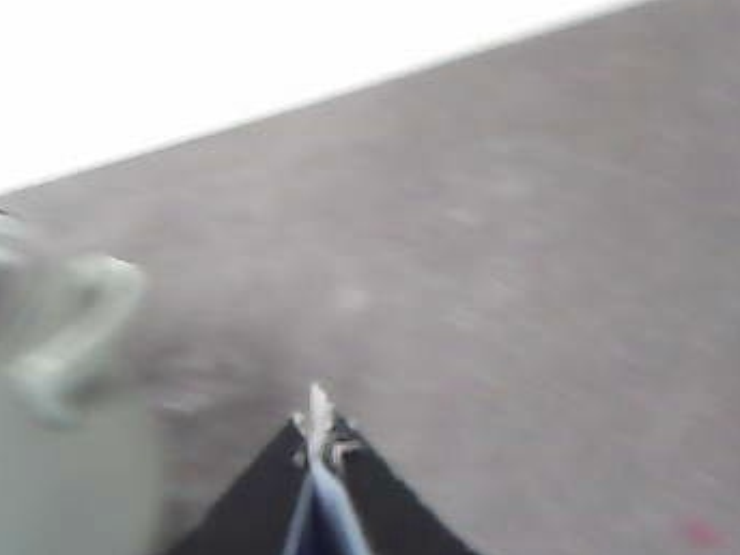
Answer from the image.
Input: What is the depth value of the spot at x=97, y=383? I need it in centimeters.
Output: about 36.3cm
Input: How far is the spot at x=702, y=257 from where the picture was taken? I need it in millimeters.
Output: about 467mm
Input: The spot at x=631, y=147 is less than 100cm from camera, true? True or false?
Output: true
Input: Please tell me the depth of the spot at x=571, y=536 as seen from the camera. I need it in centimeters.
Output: about 35.1cm
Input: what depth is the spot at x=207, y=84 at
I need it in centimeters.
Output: about 82.7cm
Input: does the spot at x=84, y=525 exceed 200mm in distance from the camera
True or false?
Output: true
